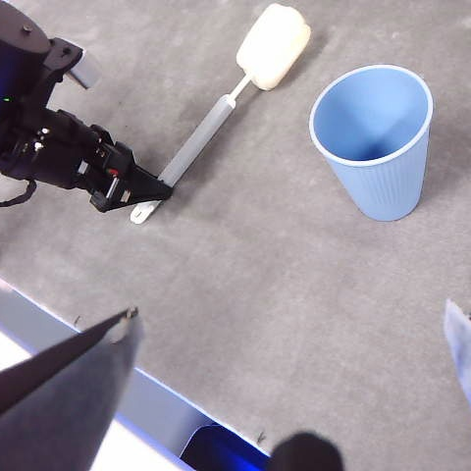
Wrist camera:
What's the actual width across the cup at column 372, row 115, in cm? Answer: Close to 7.8 centimetres.
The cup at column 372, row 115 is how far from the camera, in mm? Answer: The camera is 343 millimetres from the cup at column 372, row 115.
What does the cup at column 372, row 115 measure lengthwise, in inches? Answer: Estimated 4.4 inches.
